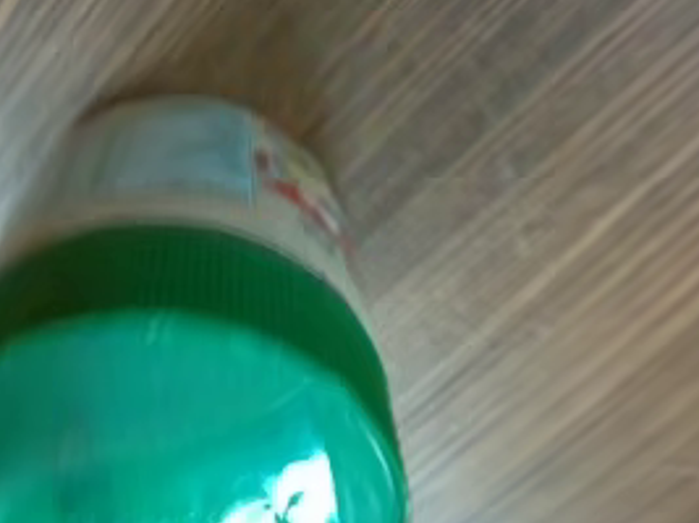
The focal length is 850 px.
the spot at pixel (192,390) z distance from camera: 10 cm
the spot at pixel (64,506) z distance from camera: 10 cm
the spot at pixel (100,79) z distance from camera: 16 cm
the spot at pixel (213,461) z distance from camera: 10 cm
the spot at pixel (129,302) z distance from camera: 10 cm
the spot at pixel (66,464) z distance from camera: 9 cm
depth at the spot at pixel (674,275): 20 cm
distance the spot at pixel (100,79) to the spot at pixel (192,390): 9 cm
